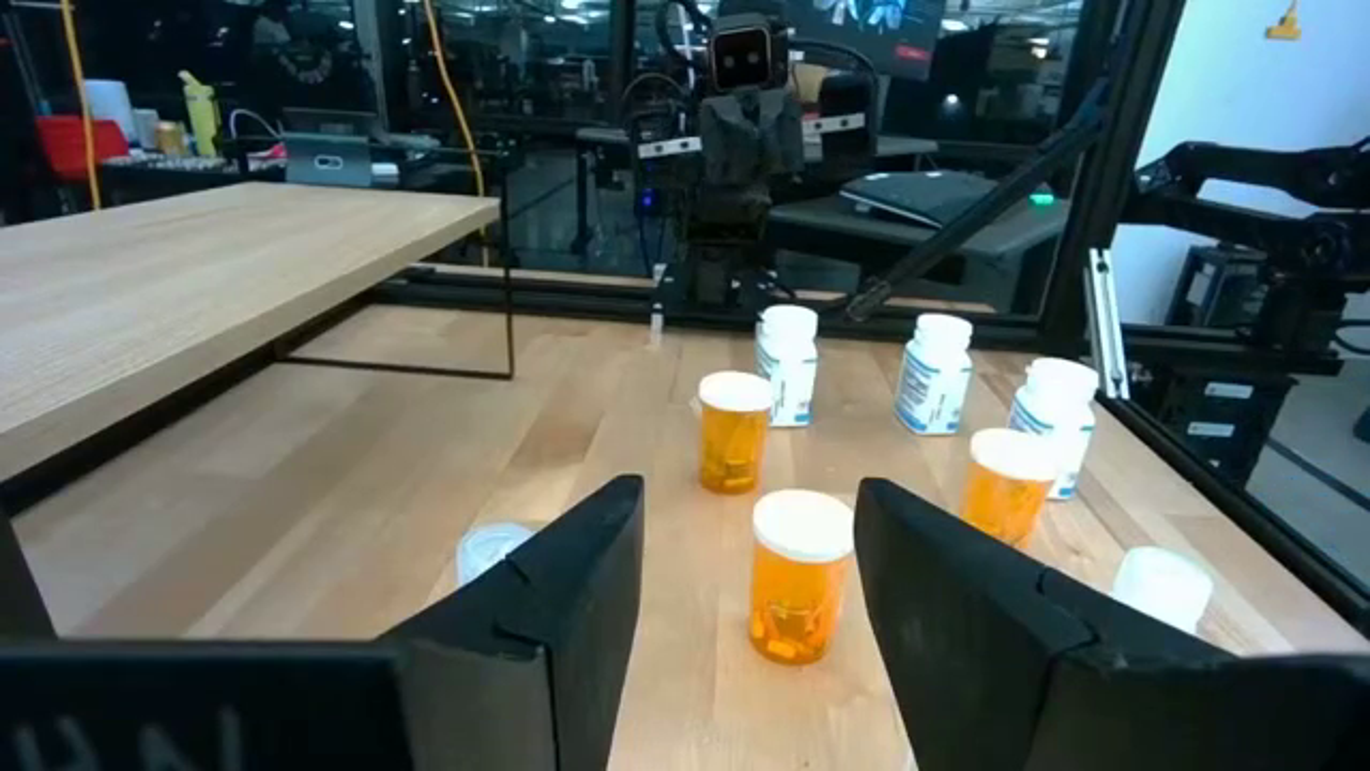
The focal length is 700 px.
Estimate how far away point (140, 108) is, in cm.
206.4
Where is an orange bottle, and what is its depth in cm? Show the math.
Pixel: (801, 575)
Opposite edges: (799, 663), (803, 489)
Apparent size = √((803 − 799)² + (663 − 489)²) = 174 px
True size ≈ 7.7 cm
Distance from the camera = focal length × true size ÷ apparent size = 700 × 7.7 ÷ 174 = 31.0 cm
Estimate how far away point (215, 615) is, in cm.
31.6
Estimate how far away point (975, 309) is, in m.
0.80
